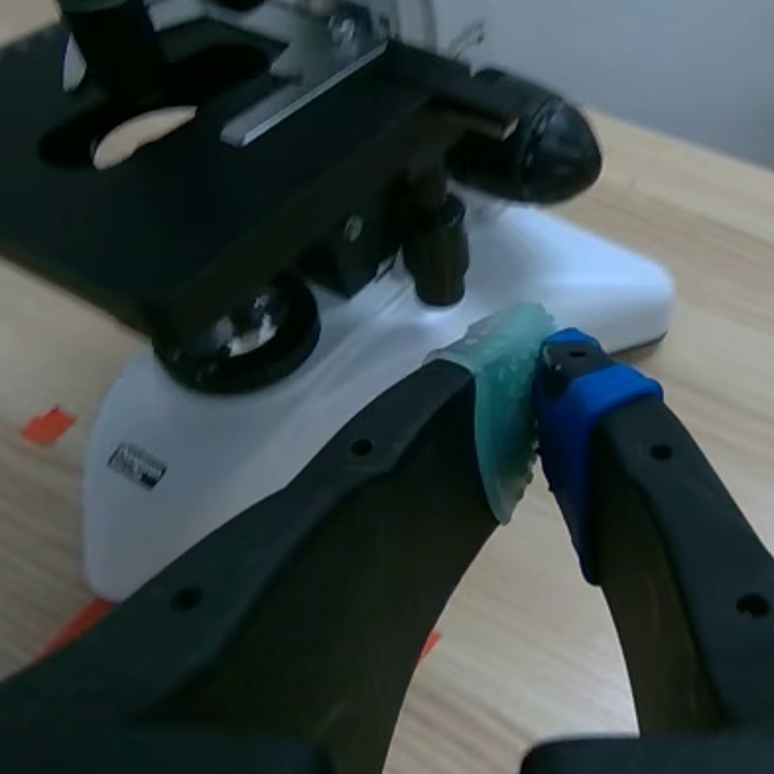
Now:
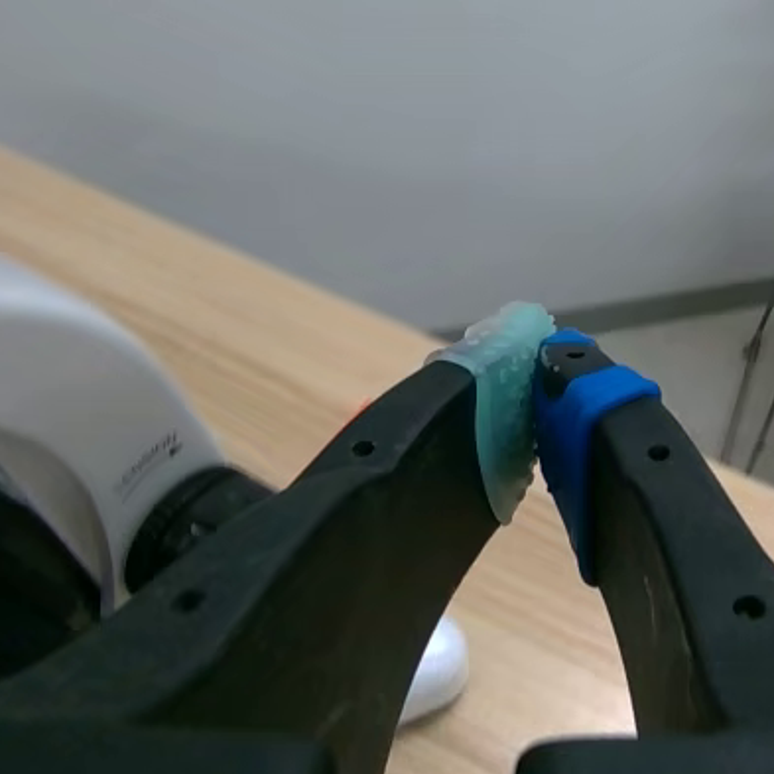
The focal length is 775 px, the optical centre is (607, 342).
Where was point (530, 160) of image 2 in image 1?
[624, 51]
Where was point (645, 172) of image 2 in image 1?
[730, 66]
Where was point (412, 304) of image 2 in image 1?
hidden
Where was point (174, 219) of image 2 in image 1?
hidden
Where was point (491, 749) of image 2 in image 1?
[697, 378]
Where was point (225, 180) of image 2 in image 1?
hidden
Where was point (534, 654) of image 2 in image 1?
[723, 320]
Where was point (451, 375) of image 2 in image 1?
on the gripper
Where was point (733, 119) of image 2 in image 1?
out of view
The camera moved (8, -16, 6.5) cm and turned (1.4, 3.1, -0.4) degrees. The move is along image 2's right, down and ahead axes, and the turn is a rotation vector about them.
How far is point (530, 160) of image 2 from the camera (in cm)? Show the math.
Match in image 1: (624, 51)
Lens distortion: small
With the camera's turn undone = (624, 51) rotated by (-1.4, -3.1, 0.4) degrees = (584, 72)
Disparity in y = 72 - 160 = -88 px
Pixels from centre = 72 - 342 = -270 px
Depth = (focal length × move down - pixels from centre × move ahead) / disparity = (775 × (-16) - (-270) × 6.5) / (-88) = (-12400 - (-1755)) / (-88) = -10645 / (-88) = 121.0 cm
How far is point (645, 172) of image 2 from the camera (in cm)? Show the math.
Match in image 1: (730, 66)
Lens distortion: small
With the camera's turn undone = (730, 66) rotated by (-1.4, -3.1, 0.4) degrees = (688, 90)
Disparity in y = 90 - 172 = -82 px
Pixels from centre = 90 - 342 = -252 px
Depth = (focal length × move down - pixels from centre × move ahead) / disparity = (775 × (-16) - (-252) × 6.5) / (-82) = (-12400 - (-1638)) / (-82) = -10762 / (-82) = 131.2 cm
